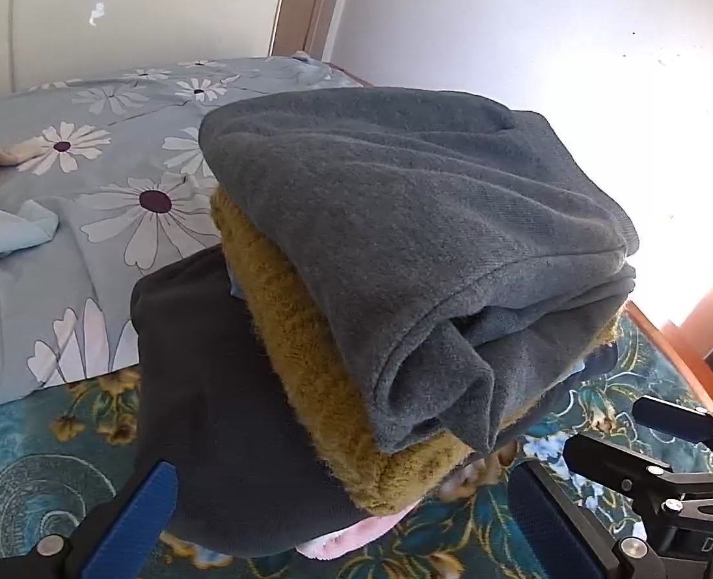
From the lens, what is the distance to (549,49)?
4.965 feet

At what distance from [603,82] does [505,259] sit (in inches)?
74.17

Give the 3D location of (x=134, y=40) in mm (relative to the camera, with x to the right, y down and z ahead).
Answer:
(-806, -981, 1121)

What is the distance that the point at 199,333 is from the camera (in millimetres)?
219

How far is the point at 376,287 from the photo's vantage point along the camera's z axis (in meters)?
0.101

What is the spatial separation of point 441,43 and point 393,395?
2518mm

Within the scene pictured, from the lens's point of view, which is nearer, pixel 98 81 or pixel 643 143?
pixel 98 81

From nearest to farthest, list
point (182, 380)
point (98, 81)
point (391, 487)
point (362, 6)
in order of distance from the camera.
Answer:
point (391, 487) → point (182, 380) → point (98, 81) → point (362, 6)

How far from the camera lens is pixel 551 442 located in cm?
36.4

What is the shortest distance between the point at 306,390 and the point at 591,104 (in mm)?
1915

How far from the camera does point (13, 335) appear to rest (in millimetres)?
267

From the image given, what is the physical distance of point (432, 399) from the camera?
0.095m

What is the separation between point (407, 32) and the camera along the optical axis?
2211 millimetres

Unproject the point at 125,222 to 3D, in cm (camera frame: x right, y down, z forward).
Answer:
(-24.8, -8.0, 37.6)

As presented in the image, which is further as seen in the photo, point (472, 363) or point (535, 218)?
point (535, 218)

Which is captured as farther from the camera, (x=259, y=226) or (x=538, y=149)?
(x=538, y=149)

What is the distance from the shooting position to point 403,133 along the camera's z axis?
0.701 ft

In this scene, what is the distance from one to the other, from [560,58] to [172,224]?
1.908 meters

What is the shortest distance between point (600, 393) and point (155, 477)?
20.01 inches

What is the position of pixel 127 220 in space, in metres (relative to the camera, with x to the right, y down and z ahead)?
(-0.246, -0.081, 0.377)

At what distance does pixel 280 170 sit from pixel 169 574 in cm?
26.9

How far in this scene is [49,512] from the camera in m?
0.203

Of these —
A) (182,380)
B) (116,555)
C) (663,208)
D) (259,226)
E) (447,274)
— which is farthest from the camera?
(663,208)
